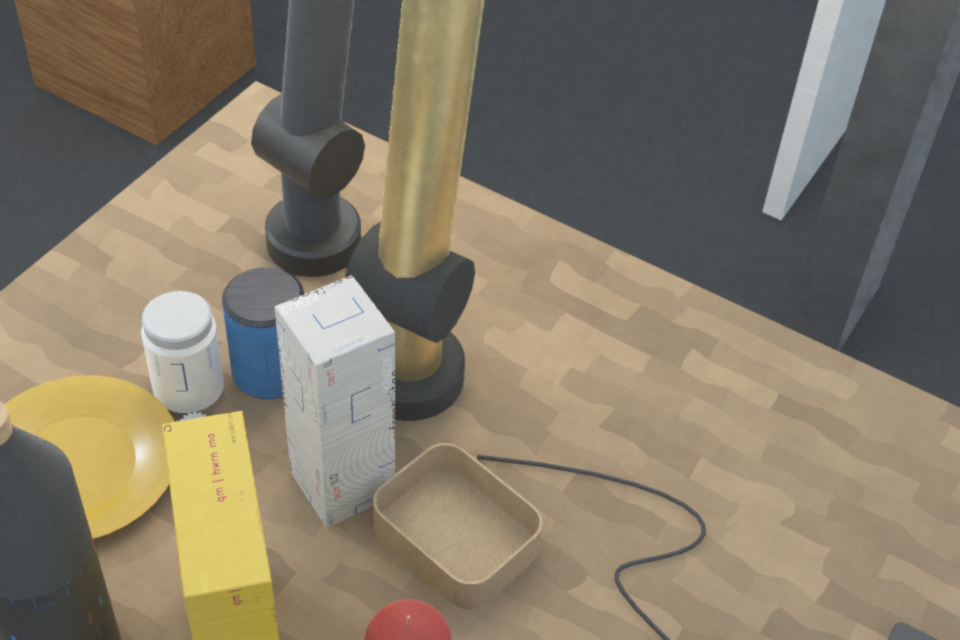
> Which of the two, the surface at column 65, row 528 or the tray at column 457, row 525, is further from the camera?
The farther one is the tray at column 457, row 525.
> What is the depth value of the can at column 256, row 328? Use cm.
126 centimeters or so.
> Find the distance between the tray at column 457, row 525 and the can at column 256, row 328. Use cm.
Close to 25 centimeters.
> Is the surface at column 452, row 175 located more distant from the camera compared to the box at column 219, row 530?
yep
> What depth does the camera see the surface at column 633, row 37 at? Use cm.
About 290 centimeters from the camera.
